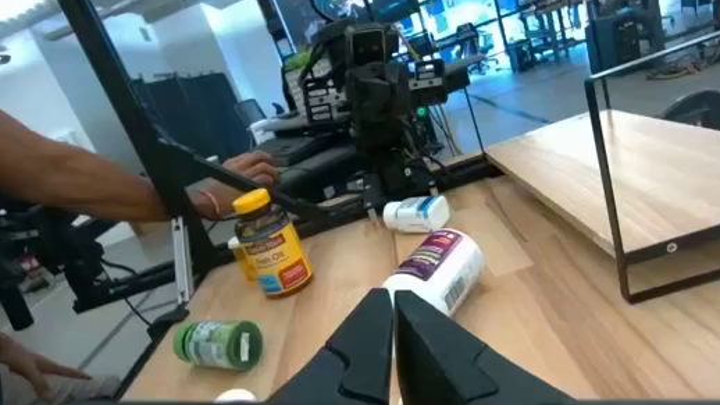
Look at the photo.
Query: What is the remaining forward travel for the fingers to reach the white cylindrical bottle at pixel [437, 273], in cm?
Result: 25.5 cm.
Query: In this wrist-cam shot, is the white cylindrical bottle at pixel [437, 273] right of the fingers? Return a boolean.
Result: True
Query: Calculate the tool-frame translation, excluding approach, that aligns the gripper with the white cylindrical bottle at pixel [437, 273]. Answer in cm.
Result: Right 6.2 cm, down 11.8 cm.
